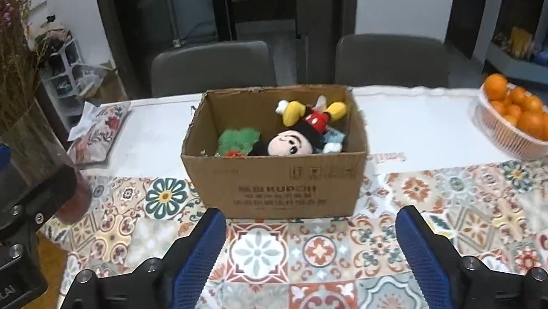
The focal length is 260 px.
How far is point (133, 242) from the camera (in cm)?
35.3
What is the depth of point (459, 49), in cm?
273.2
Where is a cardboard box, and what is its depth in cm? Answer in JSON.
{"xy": [318, 185], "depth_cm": 33.9}
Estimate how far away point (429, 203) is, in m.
0.420
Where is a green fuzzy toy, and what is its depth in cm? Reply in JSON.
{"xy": [240, 140], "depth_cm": 43.5}
